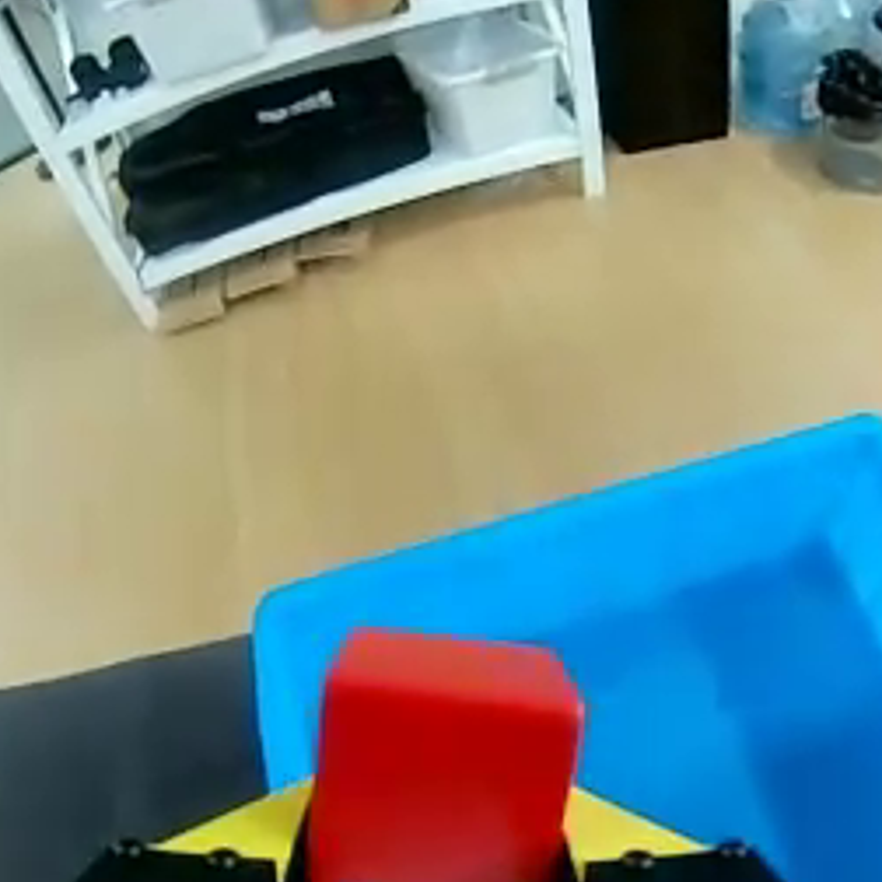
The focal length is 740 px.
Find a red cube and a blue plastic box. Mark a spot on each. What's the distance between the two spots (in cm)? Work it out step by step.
Red cube: pixel (446, 736), depth ≈ 8.8 cm
Blue plastic box: pixel (789, 642), depth ≈ 25.2 cm
Gap across the image ≈ 13.6 cm
Depth gap = 25.2 - 8.8 = 16.4 cm
Straight-line distance = √(gap across the image² + depth gap²) = √(13.6² + 16.4²) = 21.3 cm
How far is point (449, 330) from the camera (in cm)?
144.9
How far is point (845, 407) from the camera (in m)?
1.169
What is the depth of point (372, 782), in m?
0.090
